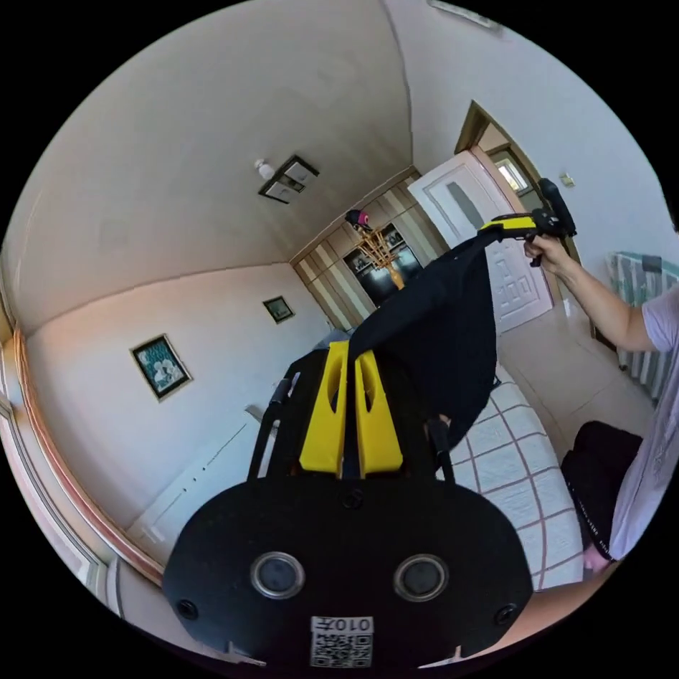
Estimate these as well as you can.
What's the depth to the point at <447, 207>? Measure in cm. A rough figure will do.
~202 cm.
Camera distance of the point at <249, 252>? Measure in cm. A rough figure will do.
~320 cm.
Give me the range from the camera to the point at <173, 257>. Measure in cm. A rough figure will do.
~196 cm.
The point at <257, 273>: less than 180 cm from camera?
Nope.
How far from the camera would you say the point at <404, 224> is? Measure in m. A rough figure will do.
~3.79 m.
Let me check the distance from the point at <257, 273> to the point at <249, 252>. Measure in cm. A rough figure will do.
~63 cm.
